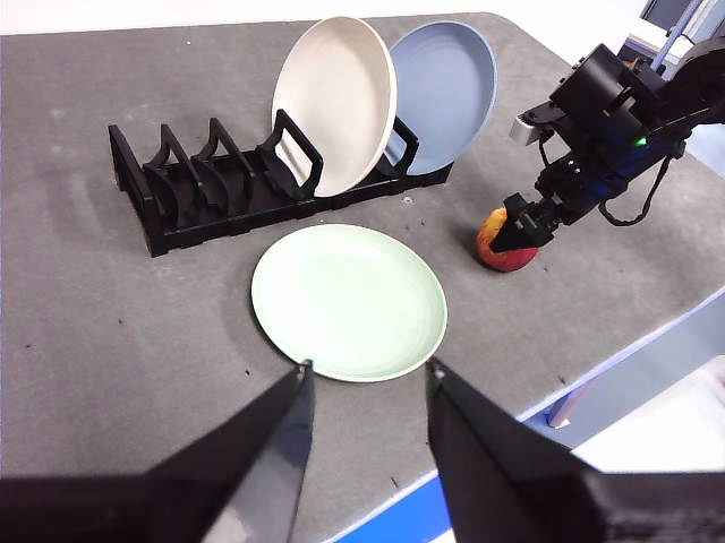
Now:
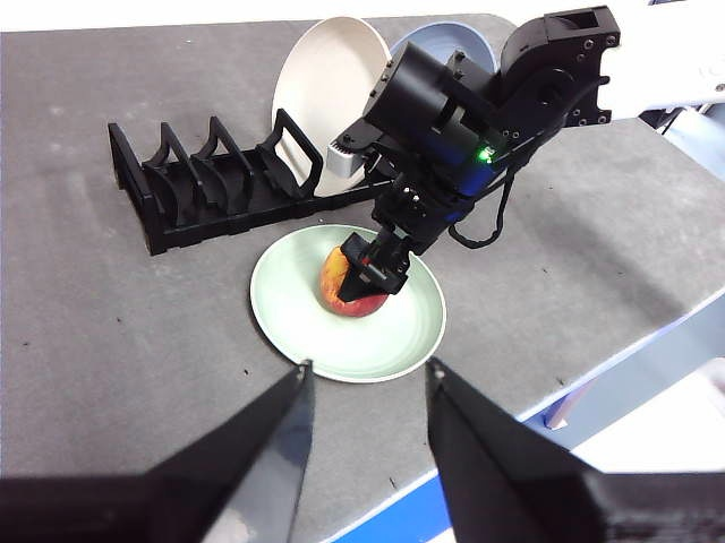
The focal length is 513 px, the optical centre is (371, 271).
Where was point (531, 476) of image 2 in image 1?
on the gripper
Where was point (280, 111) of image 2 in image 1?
[280, 112]
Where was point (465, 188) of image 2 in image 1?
moved
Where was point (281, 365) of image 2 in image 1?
[282, 366]
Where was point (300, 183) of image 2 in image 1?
[300, 184]
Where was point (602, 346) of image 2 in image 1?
[603, 345]
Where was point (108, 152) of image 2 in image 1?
[108, 154]
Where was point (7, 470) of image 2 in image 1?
[9, 471]
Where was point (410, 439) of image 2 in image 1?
[411, 439]
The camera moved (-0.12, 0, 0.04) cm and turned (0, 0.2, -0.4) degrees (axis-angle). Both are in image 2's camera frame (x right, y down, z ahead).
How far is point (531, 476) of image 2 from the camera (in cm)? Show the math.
In image 1: it moves with the camera, so can't triangulate
Depth by eye ~ 7.5 cm
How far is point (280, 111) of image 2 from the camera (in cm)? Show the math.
In image 1: (280, 112)
Lens distortion: small
With the camera's turn undone = (280, 112) rotated by (0, -0.2, 0.4) degrees = (279, 111)
Parallax in x = 279 - 280 = -1 px, too small to triangulate
Depth by eye ~ 61.1 cm
